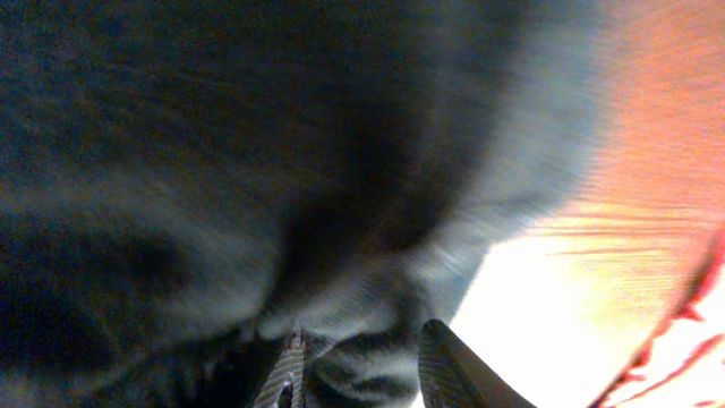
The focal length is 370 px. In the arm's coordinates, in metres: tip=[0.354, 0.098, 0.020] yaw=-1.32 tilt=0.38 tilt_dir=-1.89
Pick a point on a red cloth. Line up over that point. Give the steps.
Red cloth: pixel (675, 379)
Where the gripper would land: (333, 270)
Error right in the picture ≈ 0.260 m
Error up in the picture ≈ -0.189 m
Picture right, in the arm's axes = (cos(yaw), sin(yaw)) = (cos(-1.32), sin(-1.32)) = (0.248, -0.969)
Picture up, in the arm's axes = (-sin(yaw), cos(yaw)) = (0.969, 0.248)
Move = error right × picture right + error up × picture up = 0.260 × (0.248, -0.969) + (-0.189) × (0.969, 0.248) = (-0.119, -0.299) m
Goal = tip + move = (0.354, 0.098) + (-0.119, -0.299) = (0.235, -0.201) m
Length of the move = √((-0.119)² + (-0.299)²) = 0.322 m
Already lined up (within 0.02 m)? 0.322 ≥ 0.02, so no
